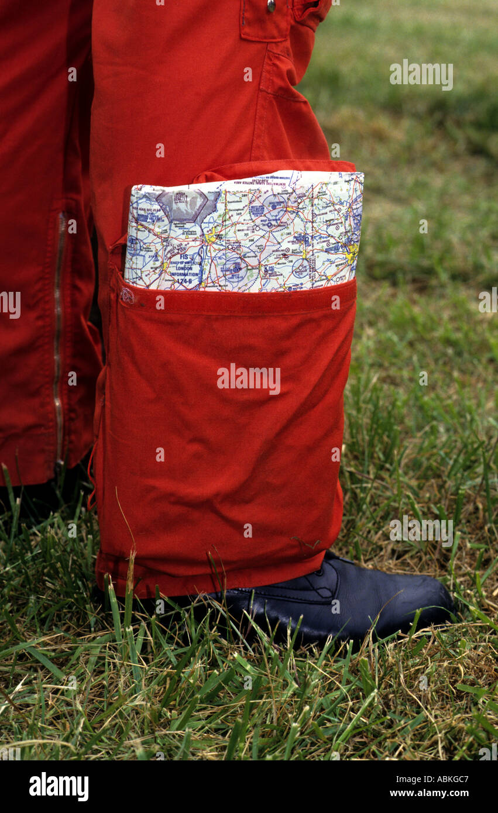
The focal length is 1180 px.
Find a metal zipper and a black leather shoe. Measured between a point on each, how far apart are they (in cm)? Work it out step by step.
Metal zipper: pixel (56, 336), depth ≈ 108.3 cm
Black leather shoe: pixel (343, 602), depth ≈ 103.1 cm
Gap in the image plane ≈ 35.0 cm
Depth gap = 108.3 − 103.1 = 5.2 cm
Straight-line distance = √(gap in the image plane² + depth gap²) = √(35.0² + 5.2²) = 35.4 cm
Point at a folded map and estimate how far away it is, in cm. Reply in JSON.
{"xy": [247, 233], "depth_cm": 90.9}
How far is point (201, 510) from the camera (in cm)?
94.8
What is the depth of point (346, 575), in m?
1.056
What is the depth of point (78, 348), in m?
1.106
